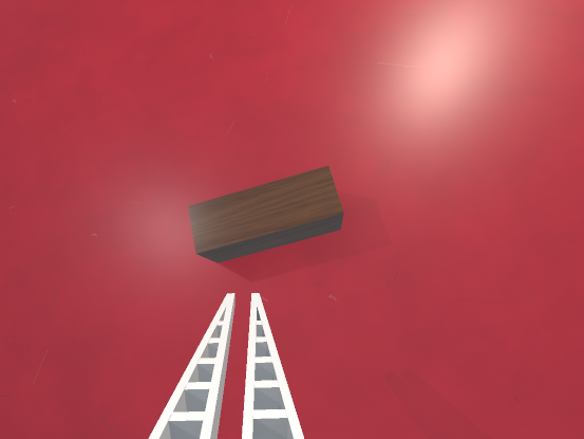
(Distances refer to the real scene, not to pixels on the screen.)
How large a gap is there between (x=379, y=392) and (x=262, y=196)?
161 millimetres

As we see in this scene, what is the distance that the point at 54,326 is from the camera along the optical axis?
10.27 inches

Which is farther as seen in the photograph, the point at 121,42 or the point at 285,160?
the point at 121,42

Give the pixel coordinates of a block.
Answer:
(266, 216)

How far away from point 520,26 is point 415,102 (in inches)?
4.57

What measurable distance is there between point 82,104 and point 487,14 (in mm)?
405

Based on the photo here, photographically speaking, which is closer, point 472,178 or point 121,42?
point 472,178

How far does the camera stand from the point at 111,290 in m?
0.265

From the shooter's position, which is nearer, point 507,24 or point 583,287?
point 583,287

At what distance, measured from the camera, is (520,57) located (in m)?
0.287

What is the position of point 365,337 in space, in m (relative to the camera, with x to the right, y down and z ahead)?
(0.054, 0.087, 0.237)

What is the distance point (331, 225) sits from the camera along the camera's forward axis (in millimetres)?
240

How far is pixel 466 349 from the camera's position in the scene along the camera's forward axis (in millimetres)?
229

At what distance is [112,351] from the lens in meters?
0.251

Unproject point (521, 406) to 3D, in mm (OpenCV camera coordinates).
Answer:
(150, 123, 217)

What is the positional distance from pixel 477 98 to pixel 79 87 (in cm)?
39.2

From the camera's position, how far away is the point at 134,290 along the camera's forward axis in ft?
0.863

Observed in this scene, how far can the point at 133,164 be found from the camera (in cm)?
29.7
